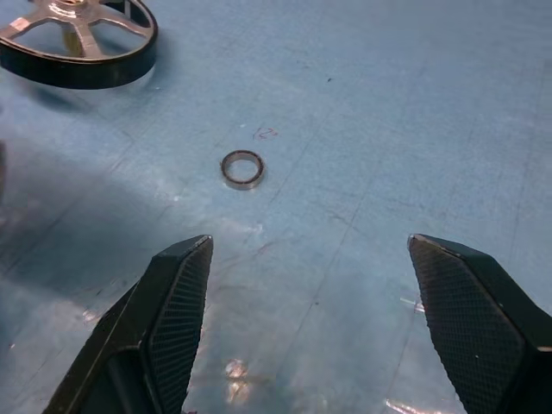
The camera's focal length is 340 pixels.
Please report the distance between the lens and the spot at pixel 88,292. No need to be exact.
Approximately 13cm.

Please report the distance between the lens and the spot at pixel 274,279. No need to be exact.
Approximately 14cm.

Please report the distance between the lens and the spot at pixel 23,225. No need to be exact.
Approximately 15cm.

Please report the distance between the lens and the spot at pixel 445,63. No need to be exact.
Approximately 23cm.

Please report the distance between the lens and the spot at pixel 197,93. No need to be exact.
Approximately 19cm.

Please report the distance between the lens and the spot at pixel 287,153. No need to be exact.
Approximately 18cm.

